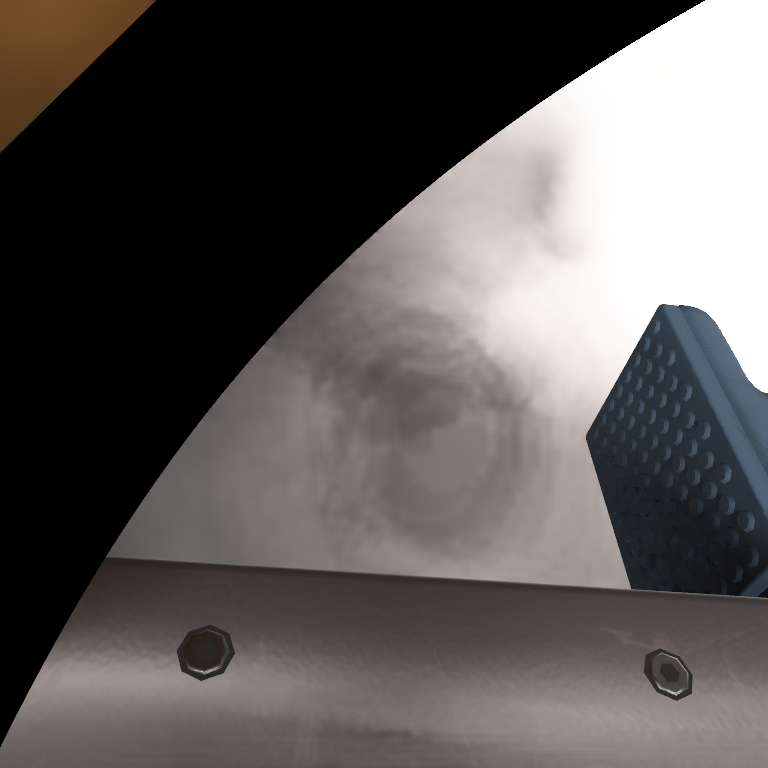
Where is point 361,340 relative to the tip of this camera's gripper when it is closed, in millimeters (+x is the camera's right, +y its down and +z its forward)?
(-6, -4, 37)

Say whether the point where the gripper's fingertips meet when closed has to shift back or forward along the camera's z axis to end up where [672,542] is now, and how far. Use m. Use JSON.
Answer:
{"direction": "back", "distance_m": 0.019}

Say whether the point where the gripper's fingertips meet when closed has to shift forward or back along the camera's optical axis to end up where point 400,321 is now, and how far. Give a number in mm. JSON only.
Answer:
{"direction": "forward", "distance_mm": 32}

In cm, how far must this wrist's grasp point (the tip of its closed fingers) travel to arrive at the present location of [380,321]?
3.4

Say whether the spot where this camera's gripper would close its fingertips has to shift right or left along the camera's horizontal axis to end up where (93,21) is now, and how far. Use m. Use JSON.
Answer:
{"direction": "left", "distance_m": 0.050}

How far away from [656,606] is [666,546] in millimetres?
48

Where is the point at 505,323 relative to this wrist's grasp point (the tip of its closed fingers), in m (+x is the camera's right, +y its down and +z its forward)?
(0.029, -0.008, 0.033)

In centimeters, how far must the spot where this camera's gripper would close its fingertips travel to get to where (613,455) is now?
5.0

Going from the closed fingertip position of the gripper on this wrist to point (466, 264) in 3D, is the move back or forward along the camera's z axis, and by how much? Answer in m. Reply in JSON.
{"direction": "forward", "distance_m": 0.021}

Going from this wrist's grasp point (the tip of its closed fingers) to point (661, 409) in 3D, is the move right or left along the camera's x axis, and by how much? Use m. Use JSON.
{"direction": "right", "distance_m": 0.049}

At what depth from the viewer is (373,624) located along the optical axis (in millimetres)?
64

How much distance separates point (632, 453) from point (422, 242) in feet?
0.201

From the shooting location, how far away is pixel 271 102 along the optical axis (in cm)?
3.5

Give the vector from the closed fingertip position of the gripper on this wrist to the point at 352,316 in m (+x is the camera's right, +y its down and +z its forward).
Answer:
(-0.008, -0.010, 0.031)

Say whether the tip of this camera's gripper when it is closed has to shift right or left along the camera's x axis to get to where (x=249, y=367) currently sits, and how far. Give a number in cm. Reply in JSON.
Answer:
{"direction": "left", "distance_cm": 3.4}

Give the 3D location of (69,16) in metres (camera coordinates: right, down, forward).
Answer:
(-0.053, -0.062, 0.116)

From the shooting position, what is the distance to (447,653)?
0.207 ft

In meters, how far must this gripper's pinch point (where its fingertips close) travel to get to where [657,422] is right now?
0.051

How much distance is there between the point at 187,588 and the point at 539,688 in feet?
0.110

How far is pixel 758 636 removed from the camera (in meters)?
0.070
